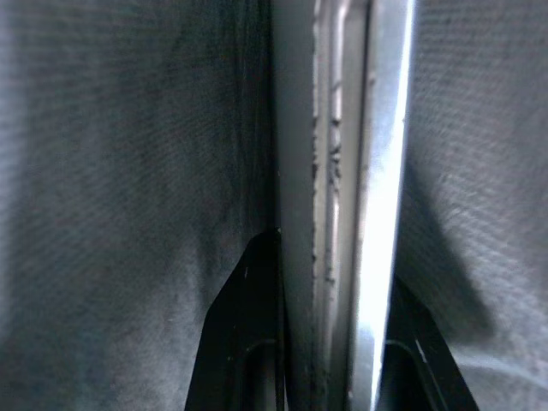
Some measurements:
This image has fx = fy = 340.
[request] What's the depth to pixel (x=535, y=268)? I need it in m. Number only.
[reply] 0.064
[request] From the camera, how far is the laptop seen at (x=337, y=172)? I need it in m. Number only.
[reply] 0.052
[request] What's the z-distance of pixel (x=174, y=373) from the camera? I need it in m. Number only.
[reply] 0.087
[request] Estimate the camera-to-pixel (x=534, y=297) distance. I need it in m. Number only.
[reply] 0.066
